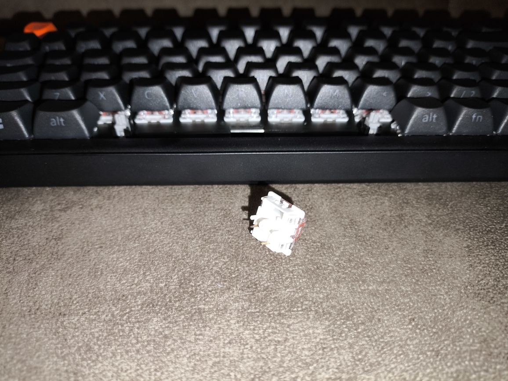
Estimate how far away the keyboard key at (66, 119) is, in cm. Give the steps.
Opposite edges: (34, 119), (98, 119)
Physical size: about 2.5 cm
Apparent size = 98 - 34 = 64 px
Focal length: about 370 px
Depth = focal length * physical size / apparent size = 370 * 2.5 / 64 = 14.5 cm
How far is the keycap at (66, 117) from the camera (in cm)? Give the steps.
Opposite edges: (34, 119), (98, 119)
Physical size: about 2.5 cm
Apparent size = 98 - 34 = 64 px
Depth = focal length * physical size / apparent size = 370 * 2.5 / 64 = 14.5 cm
